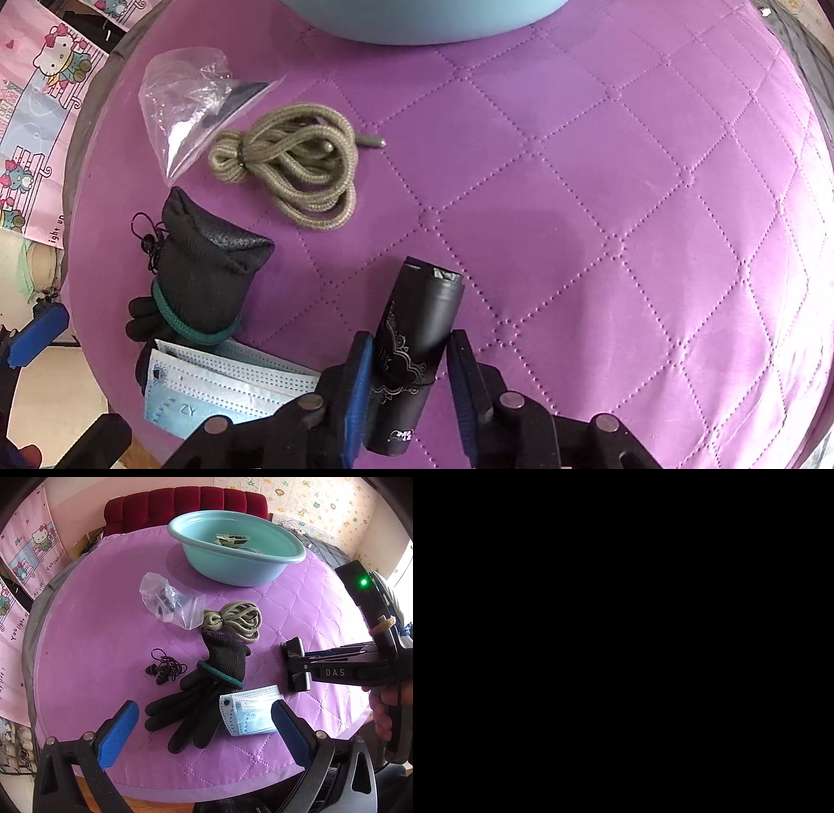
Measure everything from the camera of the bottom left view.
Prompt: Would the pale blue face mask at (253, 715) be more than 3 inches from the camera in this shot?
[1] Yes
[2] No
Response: 1

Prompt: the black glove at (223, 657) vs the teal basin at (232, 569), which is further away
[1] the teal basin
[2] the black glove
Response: 1

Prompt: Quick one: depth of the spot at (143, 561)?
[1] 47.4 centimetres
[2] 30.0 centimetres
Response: 2

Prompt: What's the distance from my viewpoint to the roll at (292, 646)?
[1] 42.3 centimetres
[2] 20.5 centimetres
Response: 2

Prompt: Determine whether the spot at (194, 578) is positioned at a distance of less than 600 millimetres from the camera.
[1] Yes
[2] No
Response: 1

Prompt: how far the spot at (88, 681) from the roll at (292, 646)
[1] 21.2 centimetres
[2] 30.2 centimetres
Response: 2

